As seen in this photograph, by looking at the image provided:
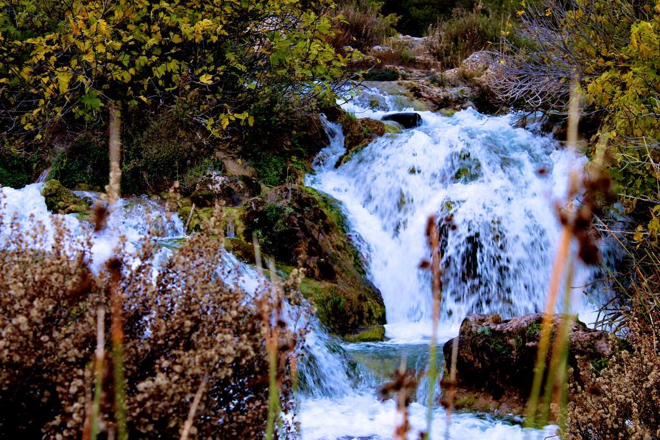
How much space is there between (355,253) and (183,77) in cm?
293

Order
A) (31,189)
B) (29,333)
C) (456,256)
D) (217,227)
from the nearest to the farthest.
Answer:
1. (29,333)
2. (217,227)
3. (31,189)
4. (456,256)

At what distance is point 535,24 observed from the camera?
821cm

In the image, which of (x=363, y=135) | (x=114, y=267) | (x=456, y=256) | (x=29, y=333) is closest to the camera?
(x=114, y=267)

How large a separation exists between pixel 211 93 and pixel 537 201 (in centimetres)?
468

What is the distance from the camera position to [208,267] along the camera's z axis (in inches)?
83.0

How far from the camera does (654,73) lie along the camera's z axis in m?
5.54

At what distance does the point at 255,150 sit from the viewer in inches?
304

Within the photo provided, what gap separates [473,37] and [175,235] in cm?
1256

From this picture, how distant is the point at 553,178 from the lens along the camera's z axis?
812cm

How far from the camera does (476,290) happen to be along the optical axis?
6828mm

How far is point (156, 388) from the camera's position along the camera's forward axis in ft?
5.69

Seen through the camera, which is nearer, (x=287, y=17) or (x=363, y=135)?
(x=287, y=17)

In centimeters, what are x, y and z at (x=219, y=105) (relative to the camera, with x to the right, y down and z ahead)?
(-136, -141, 682)

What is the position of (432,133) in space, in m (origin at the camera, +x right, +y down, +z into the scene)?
(1.70, -1.45, 9.23)

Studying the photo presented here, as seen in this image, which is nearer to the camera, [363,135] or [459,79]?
[363,135]

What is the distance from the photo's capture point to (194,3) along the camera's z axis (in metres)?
6.13

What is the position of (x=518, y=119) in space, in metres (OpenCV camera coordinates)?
(3.53, -1.88, 10.36)

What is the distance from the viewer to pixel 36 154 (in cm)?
663

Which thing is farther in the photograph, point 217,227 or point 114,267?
point 217,227

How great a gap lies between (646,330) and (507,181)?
4.62m

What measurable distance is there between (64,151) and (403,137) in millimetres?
4950

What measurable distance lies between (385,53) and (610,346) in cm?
1257
